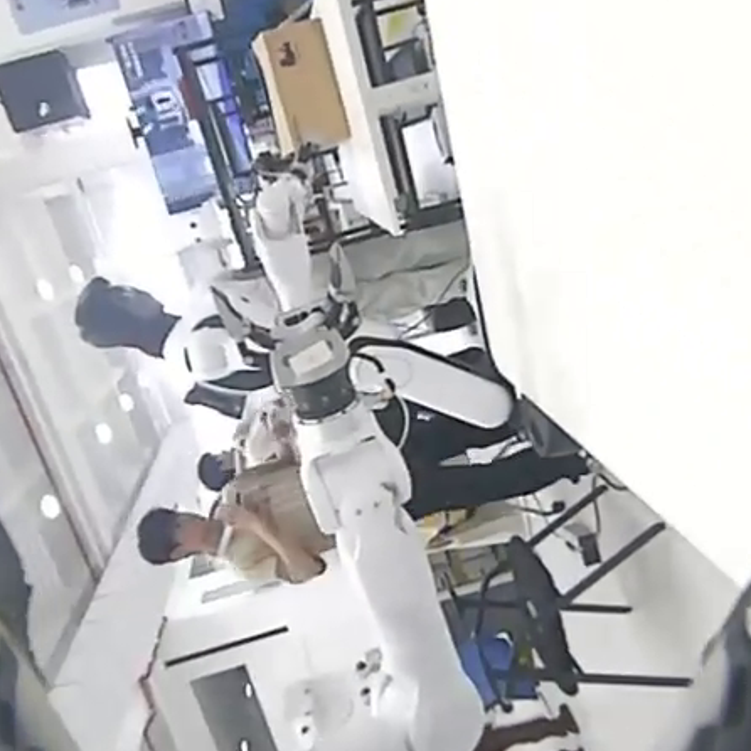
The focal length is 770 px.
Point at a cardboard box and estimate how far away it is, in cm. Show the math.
Location: (292, 54)
Edges: (284, 25), (318, 144)
Apparent size = √((318 − 284)² + (144 − 25)²) = 124 px
Real size ≈ 27.4 cm
Depth = focal length × real size / apparent size = 770 × 27.4 / 124 = 170.1 cm
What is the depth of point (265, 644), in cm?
482.6
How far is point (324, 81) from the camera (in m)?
1.767
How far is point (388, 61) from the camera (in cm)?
259.4
